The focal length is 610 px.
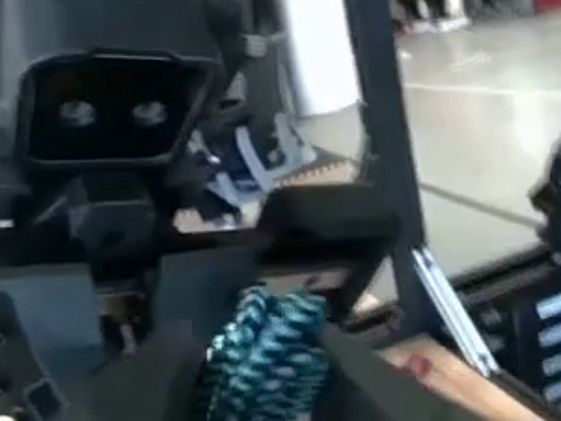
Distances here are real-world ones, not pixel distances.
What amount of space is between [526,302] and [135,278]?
0.748 m

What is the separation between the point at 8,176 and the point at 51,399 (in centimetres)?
6.3

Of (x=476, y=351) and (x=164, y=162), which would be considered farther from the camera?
(x=476, y=351)

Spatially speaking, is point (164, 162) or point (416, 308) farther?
point (416, 308)

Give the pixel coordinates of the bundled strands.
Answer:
(230,403)

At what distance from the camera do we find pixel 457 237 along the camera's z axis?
3108 mm

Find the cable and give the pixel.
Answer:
[246,371]

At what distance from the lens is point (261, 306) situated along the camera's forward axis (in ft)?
0.331

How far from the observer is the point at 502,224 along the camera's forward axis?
314.1cm

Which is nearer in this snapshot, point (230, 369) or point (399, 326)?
point (230, 369)

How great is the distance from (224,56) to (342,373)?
9.4 cm

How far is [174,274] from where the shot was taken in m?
0.155

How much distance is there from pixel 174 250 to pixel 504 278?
0.748 metres

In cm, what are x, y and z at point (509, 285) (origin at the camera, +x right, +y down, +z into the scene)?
(29.3, 10.0, 82.3)

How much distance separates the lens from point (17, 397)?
0.158 metres

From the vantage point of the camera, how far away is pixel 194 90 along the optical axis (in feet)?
0.497

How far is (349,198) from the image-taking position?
19.8 cm

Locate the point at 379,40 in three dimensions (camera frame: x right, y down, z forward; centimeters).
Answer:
(10.2, -18.0, 67.6)

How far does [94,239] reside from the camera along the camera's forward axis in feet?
0.533
